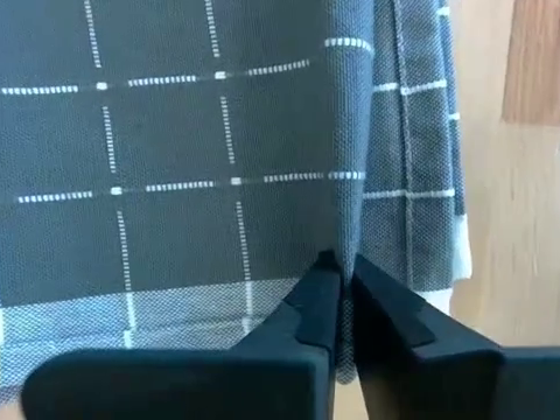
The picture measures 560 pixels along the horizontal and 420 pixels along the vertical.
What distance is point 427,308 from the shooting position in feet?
0.225

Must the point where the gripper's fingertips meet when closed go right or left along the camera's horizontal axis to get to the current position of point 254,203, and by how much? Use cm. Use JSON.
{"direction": "left", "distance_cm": 2.8}

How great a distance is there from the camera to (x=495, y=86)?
4.25 inches

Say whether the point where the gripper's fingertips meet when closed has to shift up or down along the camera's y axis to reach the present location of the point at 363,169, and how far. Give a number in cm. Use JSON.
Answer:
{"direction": "up", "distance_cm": 3.0}

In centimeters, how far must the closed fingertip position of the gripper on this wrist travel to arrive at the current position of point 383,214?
2.0

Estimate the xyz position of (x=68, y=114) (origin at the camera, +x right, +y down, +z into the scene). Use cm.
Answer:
(-6.1, -2.7, 11.5)

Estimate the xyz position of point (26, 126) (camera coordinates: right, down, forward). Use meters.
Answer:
(-0.072, -0.024, 0.115)

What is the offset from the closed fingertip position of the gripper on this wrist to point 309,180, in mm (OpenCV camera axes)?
(-12, -28, 1)

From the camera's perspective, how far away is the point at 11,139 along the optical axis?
0.378 feet

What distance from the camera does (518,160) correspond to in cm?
11.0

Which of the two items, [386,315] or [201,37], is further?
[201,37]

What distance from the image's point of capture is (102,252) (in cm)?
11.7

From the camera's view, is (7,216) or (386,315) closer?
(386,315)

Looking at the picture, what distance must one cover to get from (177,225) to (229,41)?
0.056 metres

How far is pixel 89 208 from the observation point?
11.6cm

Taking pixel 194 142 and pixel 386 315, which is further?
pixel 194 142

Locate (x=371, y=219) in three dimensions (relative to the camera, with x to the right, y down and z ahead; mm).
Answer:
(27, 3, 109)

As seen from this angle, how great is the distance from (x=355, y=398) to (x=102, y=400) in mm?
108

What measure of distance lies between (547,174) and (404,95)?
0.052 meters

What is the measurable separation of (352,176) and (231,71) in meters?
0.047

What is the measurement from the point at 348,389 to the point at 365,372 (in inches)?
2.17

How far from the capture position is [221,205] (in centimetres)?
11.4

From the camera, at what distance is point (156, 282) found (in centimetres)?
11.7

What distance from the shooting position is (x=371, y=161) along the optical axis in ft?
0.355

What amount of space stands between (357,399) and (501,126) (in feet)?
0.328
